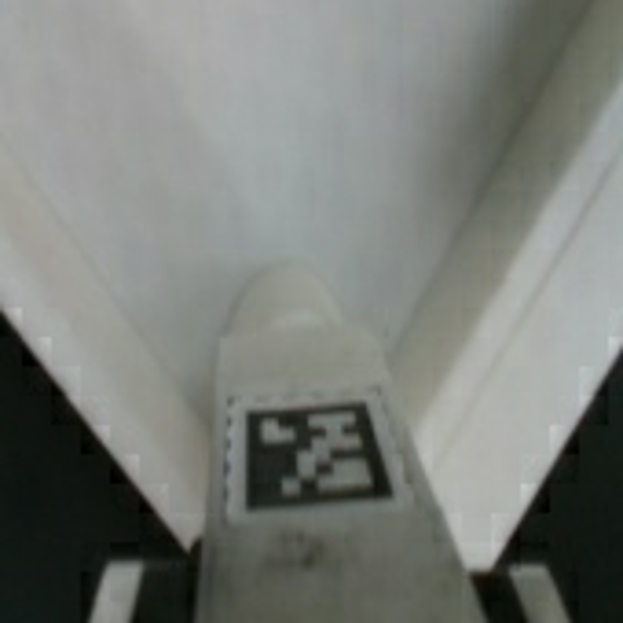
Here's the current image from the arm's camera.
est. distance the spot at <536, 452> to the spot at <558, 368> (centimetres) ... 1
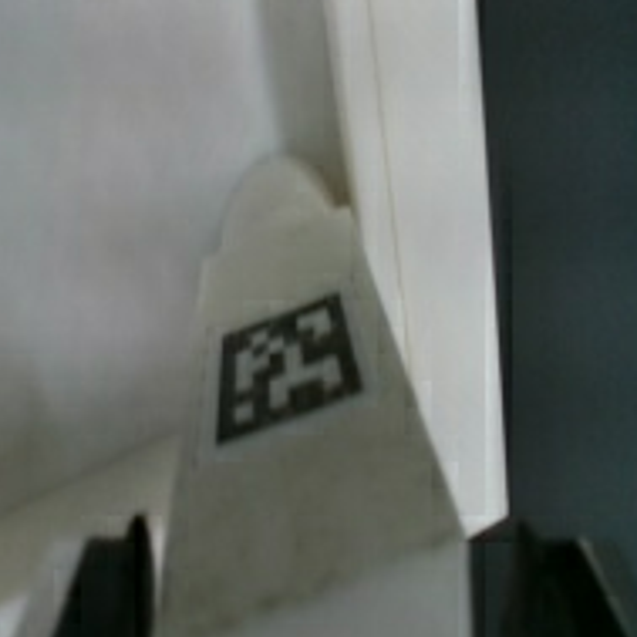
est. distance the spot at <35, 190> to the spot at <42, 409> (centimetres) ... 4
